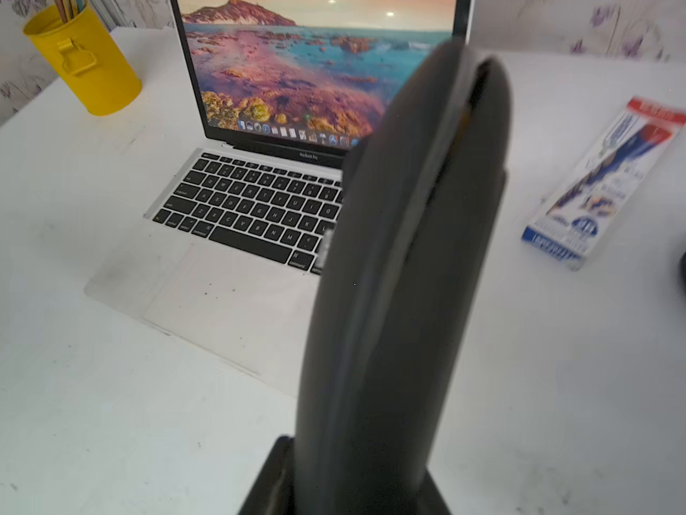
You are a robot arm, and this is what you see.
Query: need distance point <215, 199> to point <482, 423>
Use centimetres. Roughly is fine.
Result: 31 centimeters
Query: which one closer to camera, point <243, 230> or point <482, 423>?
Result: Point <482, 423>
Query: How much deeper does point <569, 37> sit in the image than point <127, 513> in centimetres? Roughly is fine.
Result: 18 centimeters
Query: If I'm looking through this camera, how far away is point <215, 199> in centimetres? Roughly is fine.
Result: 38 centimeters
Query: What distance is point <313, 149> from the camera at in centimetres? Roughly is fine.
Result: 38 centimeters
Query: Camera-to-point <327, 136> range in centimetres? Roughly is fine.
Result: 36 centimeters
